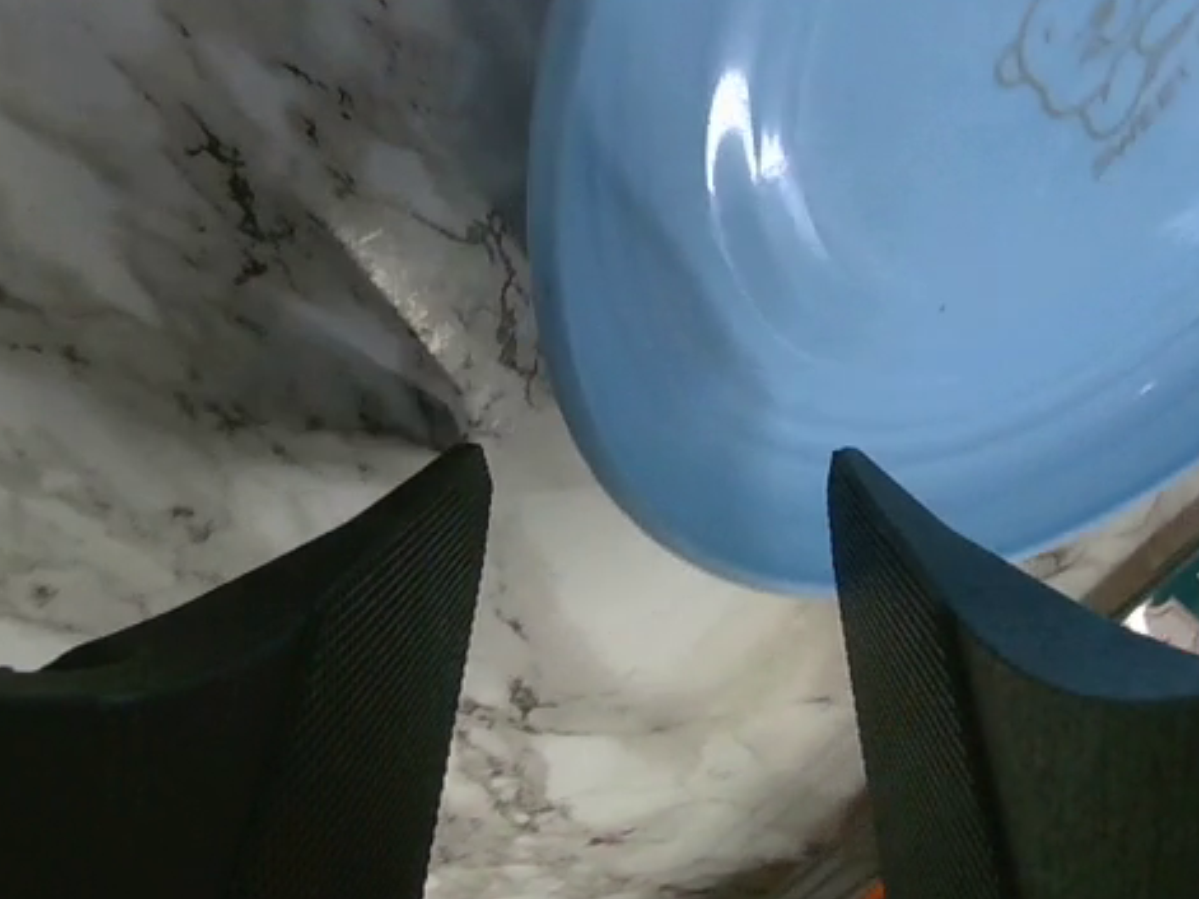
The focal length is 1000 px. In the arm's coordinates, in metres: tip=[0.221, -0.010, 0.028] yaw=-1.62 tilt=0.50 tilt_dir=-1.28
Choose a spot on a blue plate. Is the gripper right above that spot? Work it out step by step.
Blue plate: pixel (1024, 80)
Spot straight below the gripper: (656, 466)
Error right in the image ≈ 0.067 m
Error up in the image ≈ 0.043 m
Image right, in the arm's axes = (cos(yaw), sin(yaw)) = (cos(-1.62), sin(-1.62)) = (-0.049, -0.999)
Image up, in the arm's axes = (-sin(yaw), cos(yaw)) = (0.999, -0.049)
Move = error right × image right + error up × image up = 0.067 × (-0.049, -0.999) + 0.043 × (0.999, -0.049) = (0.040, -0.069) m
Target = tip + move = (0.221, -0.010) + (0.040, -0.069) = (0.261, -0.079) m
Distance to move = √(0.040² + (-0.069)²) = 0.080 m
Lined up (within 0.02 m)? 0.080 ≥ 0.02, so no
